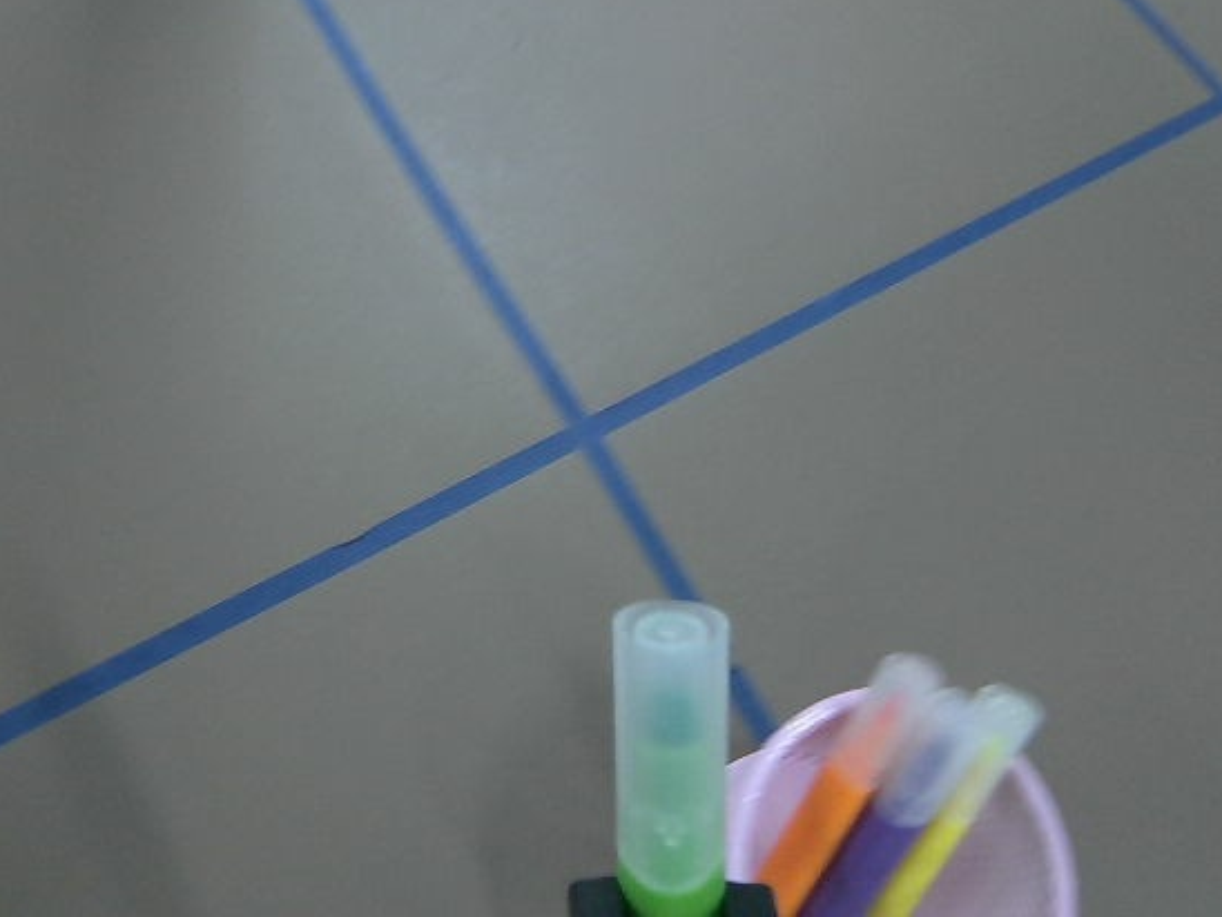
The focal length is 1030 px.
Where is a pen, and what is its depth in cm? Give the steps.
Position in the image: (672, 643)
Endpoints: (616, 758), (725, 758)
Size in pixels = 725 - 616 = 109 px
Real size ~ 1.5 cm
Depth = focal length * real size / size in pixels = 1030 * 1.5 / 109 = 14.2 cm
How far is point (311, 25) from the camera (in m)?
0.512
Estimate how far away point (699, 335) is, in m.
0.450
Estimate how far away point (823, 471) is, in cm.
42.5
